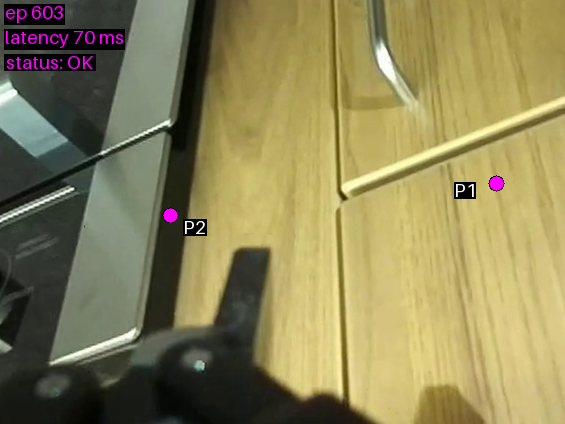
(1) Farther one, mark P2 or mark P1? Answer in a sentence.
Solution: I'd go with mark P2.
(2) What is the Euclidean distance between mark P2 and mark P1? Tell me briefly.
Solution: 159 millimetres
